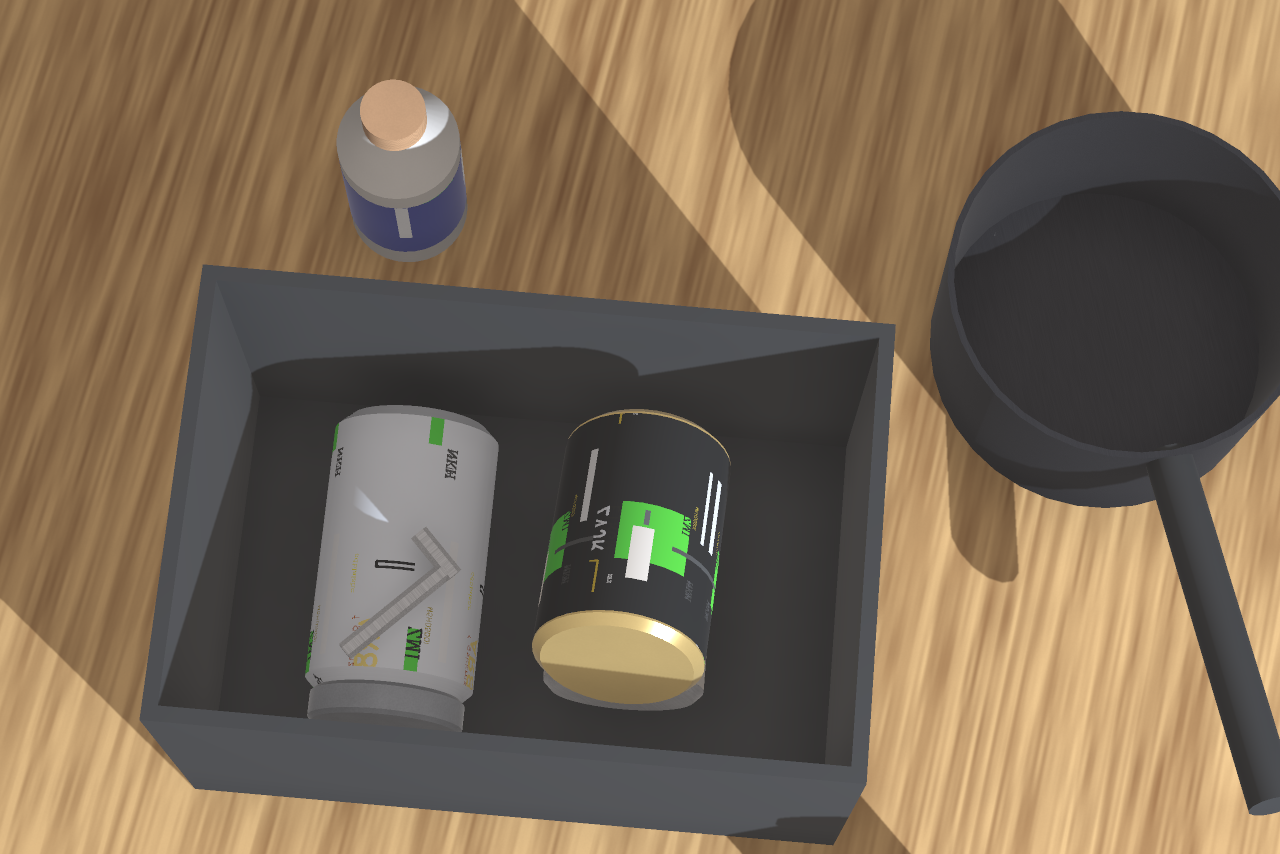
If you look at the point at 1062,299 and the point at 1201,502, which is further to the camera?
the point at 1062,299

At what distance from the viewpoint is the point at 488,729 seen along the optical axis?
1.338 m

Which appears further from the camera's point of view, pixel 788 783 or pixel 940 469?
pixel 940 469

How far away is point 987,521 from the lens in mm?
1375

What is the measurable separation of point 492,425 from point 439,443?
8.4cm

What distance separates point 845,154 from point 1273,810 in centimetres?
40.2

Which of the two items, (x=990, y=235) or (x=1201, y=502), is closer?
(x=1201, y=502)

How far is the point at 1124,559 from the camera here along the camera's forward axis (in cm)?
137.0

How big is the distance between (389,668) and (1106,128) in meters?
0.423

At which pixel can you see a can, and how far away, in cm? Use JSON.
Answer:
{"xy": [633, 557], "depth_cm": 119.2}

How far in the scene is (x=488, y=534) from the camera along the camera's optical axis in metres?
1.322

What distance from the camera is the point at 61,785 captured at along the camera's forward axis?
52.39 inches

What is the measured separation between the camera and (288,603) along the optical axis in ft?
4.444

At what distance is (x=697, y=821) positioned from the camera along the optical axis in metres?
1.295

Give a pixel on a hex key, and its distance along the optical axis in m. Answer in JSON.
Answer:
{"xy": [406, 597], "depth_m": 1.272}

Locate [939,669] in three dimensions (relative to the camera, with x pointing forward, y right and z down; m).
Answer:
(1.353, 0.143, 0.116)

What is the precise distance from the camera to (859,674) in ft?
3.867

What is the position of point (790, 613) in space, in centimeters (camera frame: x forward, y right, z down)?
(135.7, 7.2, 8.9)

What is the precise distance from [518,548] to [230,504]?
0.462 ft
